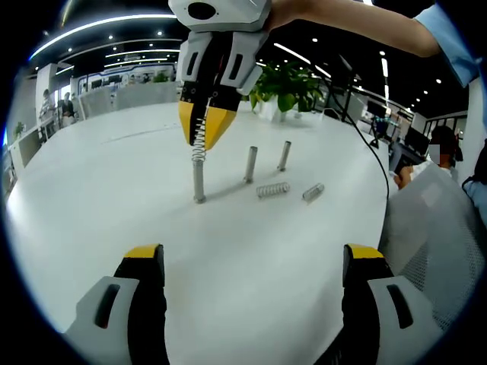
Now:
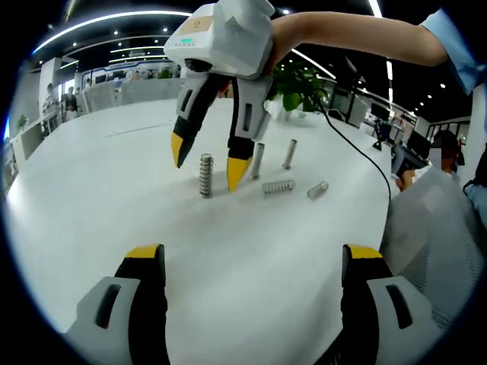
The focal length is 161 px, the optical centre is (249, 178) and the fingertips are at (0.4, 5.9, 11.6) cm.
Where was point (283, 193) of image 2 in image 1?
[277, 196]
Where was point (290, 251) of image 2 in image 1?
[285, 255]
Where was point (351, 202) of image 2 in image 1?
[349, 202]
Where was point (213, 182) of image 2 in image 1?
[206, 189]
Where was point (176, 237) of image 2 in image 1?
[173, 241]
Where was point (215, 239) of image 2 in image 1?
[210, 244]
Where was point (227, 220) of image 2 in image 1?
[222, 225]
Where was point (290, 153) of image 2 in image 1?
[284, 155]
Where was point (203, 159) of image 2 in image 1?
[195, 164]
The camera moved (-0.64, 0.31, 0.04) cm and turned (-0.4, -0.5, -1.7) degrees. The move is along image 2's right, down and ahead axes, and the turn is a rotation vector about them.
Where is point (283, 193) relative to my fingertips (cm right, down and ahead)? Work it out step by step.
Same point in image 1: (277, 196)
Lens distortion: small
Corrected for the turn = (277, 196) rotated by (0.4, 0.5, 1.7) degrees = (278, 196)
Shift in x = 278 - 283 = -5 px, too small to triangulate
Estimated depth ≈ 24.6 cm
Right of the camera = (x - centre x) × depth / focal length = (283 - 249) × 24.6 / 161 = 5.2 cm
Down from the camera = (y - centre y) × depth / focal length = (193 - 178) × 24.6 / 161 = 2.3 cm
From the fingertips = (right, down, depth) - fingertips = (5.2, 2.3, 24.6) - (0.4, 5.9, 11.6) = (4.8, -3.6, 13.0) cm
Would the fingertips close on that exact spot? no
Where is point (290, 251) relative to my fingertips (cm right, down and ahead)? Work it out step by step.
Same point in image 1: (285, 255)
Lens distortion: small
Corrected for the turn = (285, 255) rotated by (0.4, 0.5, 1.7) degrees = (284, 255)
Shift in x = 284 - 290 = -6 px, too small to triangulate
Estimated depth ≈ 15.9 cm
Right of the camera ≈ 4.4 cm
Down from the camera ≈ 8.0 cm
From the fingertips = (right, down, depth) - fingertips = (4.4, 8.0, 15.9) - (0.4, 5.9, 11.6) = (4.0, 2.1, 4.3) cm
Would the fingertips close on that exact spot? no
